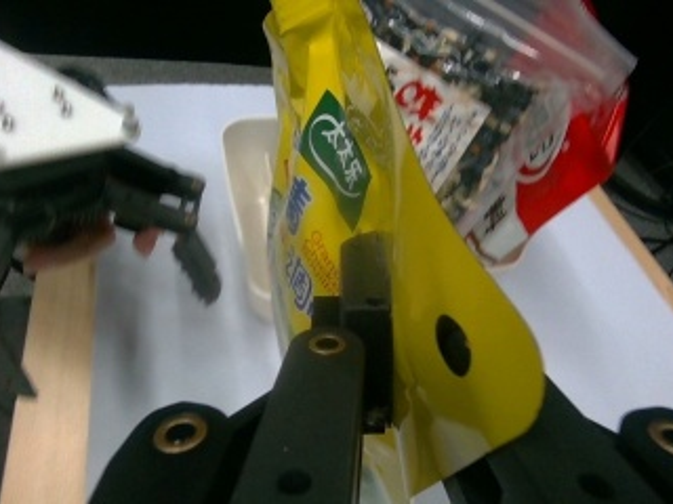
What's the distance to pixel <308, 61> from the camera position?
4.3 in, roughly.
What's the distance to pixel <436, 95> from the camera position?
11.0 in, roughly.
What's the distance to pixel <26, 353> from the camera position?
12.9 in, roughly.
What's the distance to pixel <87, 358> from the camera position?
13.0 in, roughly.
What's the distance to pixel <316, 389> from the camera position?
2.4 in, roughly.
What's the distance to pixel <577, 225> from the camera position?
18.6 in, roughly.
